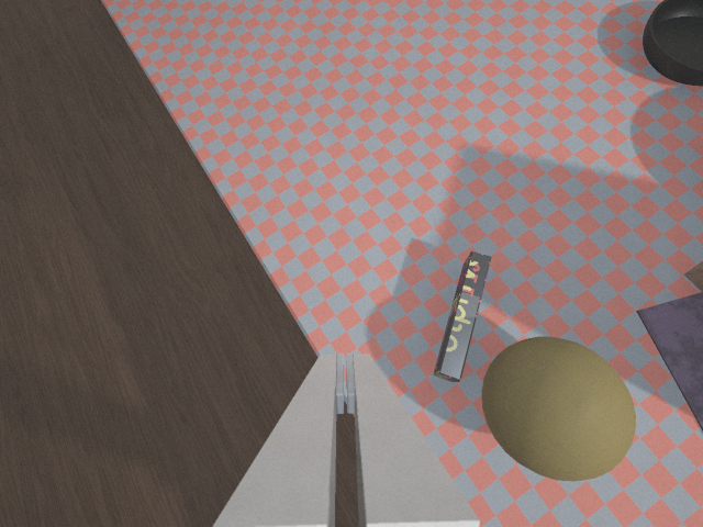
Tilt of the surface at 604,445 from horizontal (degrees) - 30 deg
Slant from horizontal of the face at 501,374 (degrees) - 66 deg
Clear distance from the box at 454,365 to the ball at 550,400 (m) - 0.009 m
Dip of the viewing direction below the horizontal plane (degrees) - 70 deg
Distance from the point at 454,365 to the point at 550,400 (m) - 0.044 m
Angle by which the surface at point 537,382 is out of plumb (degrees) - 54 deg
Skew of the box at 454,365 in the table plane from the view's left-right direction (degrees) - 71 deg
